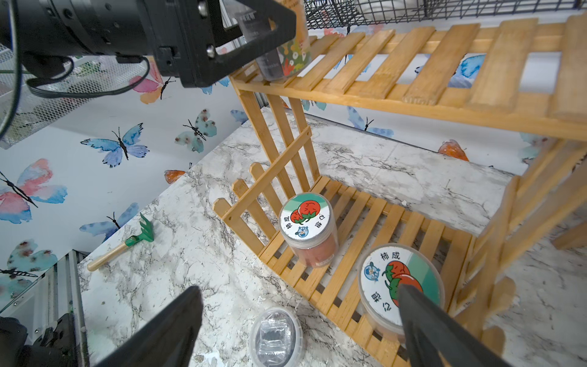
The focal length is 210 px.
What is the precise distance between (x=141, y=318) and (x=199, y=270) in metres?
0.12

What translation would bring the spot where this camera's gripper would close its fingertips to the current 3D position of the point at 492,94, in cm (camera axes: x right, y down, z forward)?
(10.7, -9.5, 1.6)

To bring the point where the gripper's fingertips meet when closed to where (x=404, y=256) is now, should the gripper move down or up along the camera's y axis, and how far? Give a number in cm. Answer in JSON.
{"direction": "down", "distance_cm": 2.8}

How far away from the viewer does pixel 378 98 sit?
14.3 cm

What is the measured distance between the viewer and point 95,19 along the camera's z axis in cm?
13.6

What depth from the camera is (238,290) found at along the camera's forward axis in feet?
1.23

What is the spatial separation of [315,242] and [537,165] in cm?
23.4

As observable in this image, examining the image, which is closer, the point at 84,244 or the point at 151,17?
the point at 151,17

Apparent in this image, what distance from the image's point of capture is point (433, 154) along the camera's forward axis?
0.44 m

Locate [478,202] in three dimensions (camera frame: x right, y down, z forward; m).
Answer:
(0.317, 0.033, 0.353)

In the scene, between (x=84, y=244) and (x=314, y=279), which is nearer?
(x=314, y=279)

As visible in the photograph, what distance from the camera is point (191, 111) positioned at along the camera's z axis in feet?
2.19

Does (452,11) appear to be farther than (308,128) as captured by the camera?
No

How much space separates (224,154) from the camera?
2.155 ft

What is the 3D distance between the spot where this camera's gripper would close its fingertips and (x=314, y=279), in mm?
254

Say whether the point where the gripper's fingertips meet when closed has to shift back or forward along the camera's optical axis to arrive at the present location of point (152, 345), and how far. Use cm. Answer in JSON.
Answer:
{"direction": "back", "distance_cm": 2.8}

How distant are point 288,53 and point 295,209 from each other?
0.652 feet

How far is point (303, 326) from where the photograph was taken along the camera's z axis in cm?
31.2

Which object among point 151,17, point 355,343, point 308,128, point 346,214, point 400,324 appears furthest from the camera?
point 346,214

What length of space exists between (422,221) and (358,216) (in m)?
0.10

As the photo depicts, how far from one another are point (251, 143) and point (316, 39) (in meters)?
0.44

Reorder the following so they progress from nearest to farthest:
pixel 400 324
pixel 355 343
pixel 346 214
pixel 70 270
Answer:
1. pixel 400 324
2. pixel 355 343
3. pixel 346 214
4. pixel 70 270

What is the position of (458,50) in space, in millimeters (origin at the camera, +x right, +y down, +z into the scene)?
(117, -87, 146)

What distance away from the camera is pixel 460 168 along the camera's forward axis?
0.40m

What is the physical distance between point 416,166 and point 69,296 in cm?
81.4

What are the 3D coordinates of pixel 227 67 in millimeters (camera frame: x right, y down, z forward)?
(-49, -78, 150)

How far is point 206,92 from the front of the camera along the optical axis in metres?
0.68
